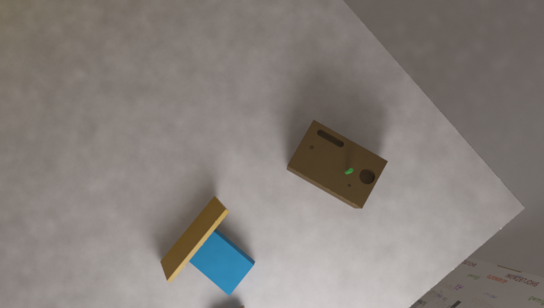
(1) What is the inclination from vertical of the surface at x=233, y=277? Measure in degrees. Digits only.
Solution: 90
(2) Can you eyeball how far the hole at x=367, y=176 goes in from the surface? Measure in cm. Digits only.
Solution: 1.9
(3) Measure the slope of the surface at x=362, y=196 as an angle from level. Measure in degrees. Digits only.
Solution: 0
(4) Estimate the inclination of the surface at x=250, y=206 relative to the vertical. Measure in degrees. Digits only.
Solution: 90
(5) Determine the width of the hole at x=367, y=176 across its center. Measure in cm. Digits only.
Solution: 2.8
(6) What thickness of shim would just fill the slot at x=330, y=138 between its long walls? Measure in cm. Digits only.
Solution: 1.2
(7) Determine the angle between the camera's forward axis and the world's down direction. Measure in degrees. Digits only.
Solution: 7
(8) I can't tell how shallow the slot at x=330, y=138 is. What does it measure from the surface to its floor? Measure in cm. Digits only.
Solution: 1.7
